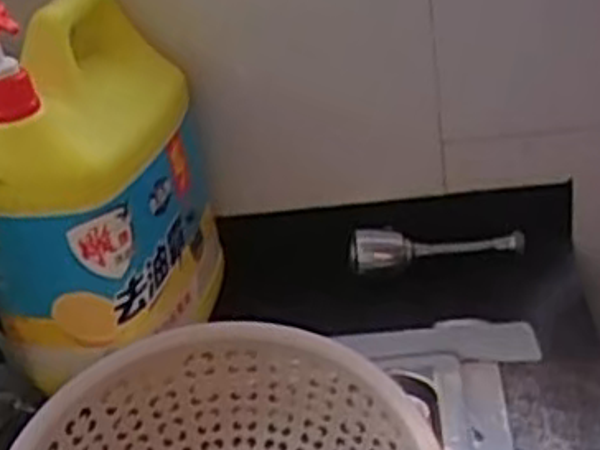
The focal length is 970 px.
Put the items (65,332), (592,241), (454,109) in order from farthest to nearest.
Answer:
(592,241)
(454,109)
(65,332)

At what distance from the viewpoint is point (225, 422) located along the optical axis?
772mm

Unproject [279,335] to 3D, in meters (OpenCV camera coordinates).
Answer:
(-0.015, 0.081, 0.717)

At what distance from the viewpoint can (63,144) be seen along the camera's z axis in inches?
25.61

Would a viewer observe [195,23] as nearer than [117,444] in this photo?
No

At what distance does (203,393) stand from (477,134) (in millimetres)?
313

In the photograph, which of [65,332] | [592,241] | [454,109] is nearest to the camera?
[65,332]

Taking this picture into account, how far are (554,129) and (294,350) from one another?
11.68 inches

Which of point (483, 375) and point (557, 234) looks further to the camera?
point (557, 234)

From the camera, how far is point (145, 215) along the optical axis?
701 mm

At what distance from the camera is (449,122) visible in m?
0.815

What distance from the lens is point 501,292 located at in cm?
89.0

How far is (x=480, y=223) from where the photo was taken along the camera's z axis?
86.1cm

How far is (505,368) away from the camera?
0.753 metres

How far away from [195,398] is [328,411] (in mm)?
104

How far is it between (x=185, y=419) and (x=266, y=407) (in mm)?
63

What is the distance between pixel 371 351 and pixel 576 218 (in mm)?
241

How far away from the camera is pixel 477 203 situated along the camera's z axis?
2.812 feet

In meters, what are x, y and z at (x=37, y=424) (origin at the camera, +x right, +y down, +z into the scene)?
(-0.179, 0.136, 0.674)

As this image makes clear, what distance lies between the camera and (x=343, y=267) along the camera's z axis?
0.870 metres

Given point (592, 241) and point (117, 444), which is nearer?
point (117, 444)

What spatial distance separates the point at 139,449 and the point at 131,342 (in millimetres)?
86

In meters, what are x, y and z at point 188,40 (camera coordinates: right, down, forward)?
(-0.098, -0.164, 0.867)
